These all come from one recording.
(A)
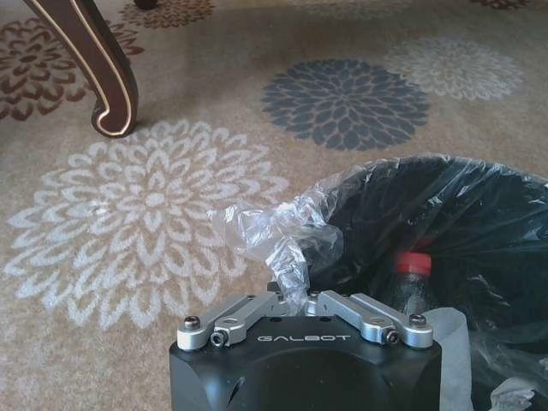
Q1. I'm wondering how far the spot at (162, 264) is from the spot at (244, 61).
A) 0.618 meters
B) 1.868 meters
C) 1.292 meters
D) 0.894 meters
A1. A)

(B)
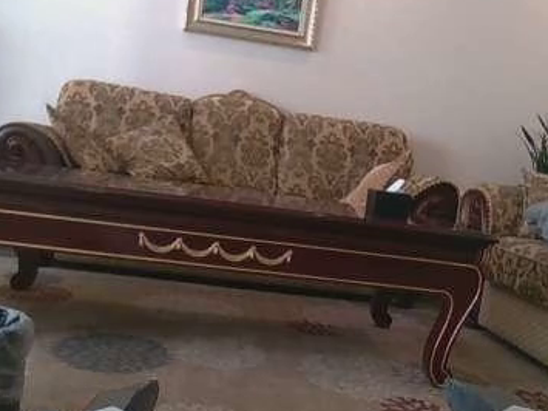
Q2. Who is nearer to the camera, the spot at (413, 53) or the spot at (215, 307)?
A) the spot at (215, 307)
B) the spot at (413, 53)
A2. A)

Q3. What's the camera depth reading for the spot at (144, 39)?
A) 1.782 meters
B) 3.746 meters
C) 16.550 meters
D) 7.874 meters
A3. B)

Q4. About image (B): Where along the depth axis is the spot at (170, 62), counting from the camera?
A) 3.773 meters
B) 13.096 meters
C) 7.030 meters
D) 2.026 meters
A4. A)

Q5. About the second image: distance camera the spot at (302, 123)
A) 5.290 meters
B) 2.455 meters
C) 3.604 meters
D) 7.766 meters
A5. C)

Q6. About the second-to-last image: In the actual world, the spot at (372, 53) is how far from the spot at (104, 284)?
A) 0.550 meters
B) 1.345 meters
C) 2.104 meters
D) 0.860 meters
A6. D)

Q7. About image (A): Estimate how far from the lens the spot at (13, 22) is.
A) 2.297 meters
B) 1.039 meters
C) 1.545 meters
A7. B)

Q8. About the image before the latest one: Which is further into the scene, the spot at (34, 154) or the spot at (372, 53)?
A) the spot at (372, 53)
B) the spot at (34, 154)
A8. A)

